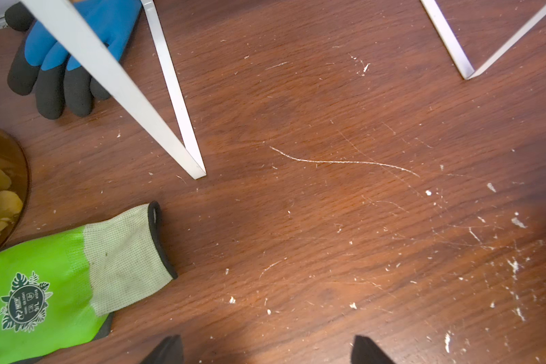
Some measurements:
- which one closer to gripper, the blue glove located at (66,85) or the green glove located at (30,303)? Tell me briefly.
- Looks like the green glove.
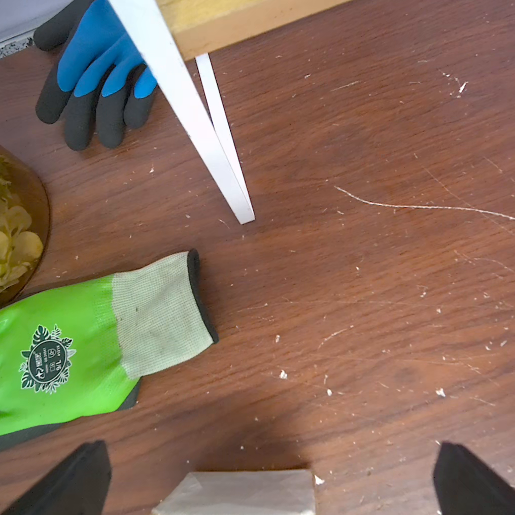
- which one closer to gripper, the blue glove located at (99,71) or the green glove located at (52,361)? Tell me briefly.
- Looks like the green glove.
